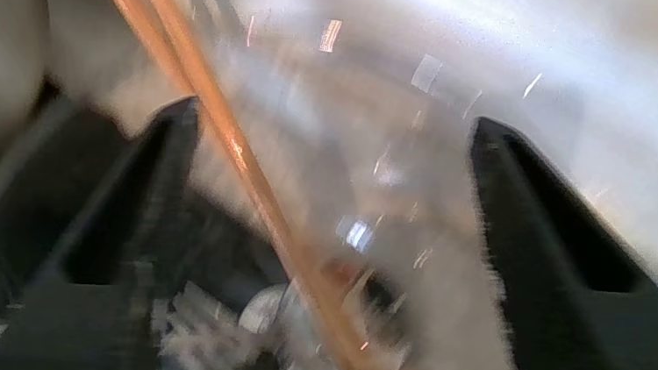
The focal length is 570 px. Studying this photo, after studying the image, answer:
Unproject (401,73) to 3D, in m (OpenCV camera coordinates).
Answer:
(0.027, -0.042, 0.211)

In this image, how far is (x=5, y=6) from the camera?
209 mm

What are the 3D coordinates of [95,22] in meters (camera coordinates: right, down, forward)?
(-0.109, -0.077, 0.254)

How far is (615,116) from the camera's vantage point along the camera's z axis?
0.175m

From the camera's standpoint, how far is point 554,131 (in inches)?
7.47

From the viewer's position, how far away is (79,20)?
0.252 m

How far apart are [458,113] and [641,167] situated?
2.34 inches

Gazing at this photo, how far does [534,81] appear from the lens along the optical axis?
7.12 inches

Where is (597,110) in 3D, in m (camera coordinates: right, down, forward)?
(0.081, -0.023, 0.177)

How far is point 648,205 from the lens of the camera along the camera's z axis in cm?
19.0

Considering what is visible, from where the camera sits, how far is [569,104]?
180mm

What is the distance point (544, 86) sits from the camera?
0.590 ft

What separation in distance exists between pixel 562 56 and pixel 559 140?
0.106ft

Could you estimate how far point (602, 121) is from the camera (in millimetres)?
178
